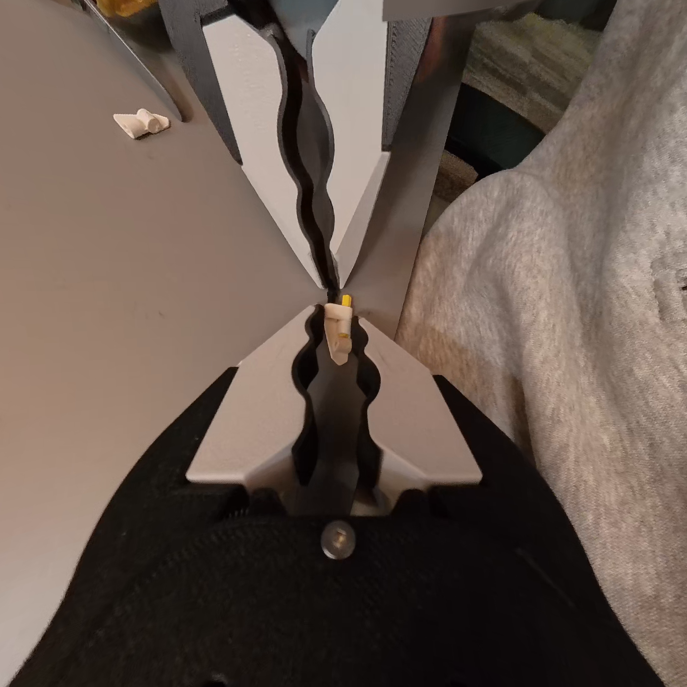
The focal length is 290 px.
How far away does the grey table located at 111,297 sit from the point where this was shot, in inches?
Its depth is about 5.0 in.
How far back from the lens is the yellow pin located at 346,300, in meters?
Its depth is about 0.153 m.
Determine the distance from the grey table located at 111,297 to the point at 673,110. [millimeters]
About 232 mm apart.
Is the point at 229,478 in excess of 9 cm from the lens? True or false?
False
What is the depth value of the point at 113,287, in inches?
Roughly 5.0 in.
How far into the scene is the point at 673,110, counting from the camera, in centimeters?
Somewhere near 10.5 cm.
